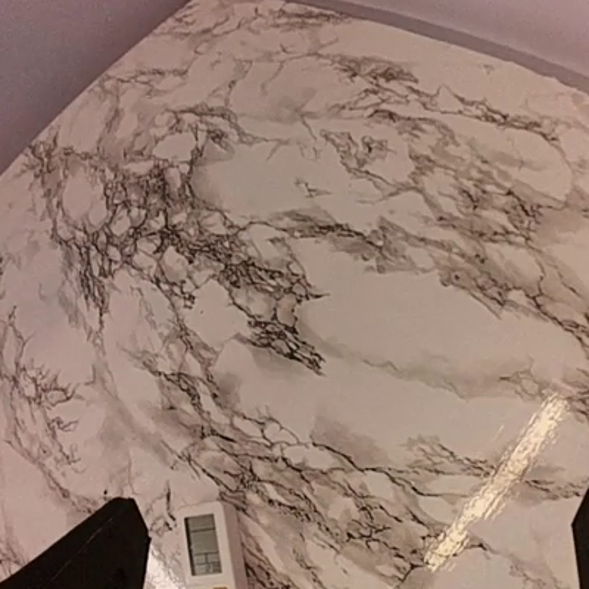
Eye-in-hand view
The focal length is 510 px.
Would the hand remain short of the remote at (214, 570) following a 6.2 cm forward move along its axis? Write 1 for yes and 0 for no.
1
Estimate the vertical offset, in the end effector's frame, from the end-effector axis to the remote at (214, 570). Measure in centimeters. Answer in a sentence.
The up/down offset of the remote at (214, 570) from the tool axis, in the gripper's own frame, is 18.7 cm down.
Is the remote at (214, 570) on the left or right of the gripper as seen in the photo? Answer in a sentence.
To reach the remote at (214, 570), the hand has to go left.
